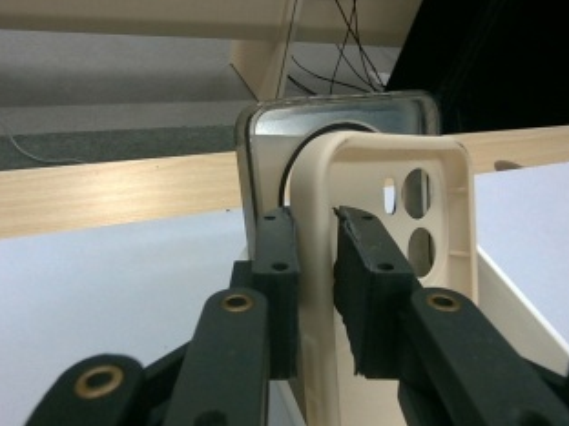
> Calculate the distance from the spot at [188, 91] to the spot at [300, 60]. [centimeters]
64.0 cm.
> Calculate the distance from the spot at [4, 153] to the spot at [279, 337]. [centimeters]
154.5 cm.
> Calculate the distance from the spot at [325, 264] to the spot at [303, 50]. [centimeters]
225.7 cm.
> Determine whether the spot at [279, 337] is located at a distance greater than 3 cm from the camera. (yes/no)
Yes.
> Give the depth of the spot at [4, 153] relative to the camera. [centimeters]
129.6 cm.
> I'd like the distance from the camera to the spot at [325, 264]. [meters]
0.100 m.
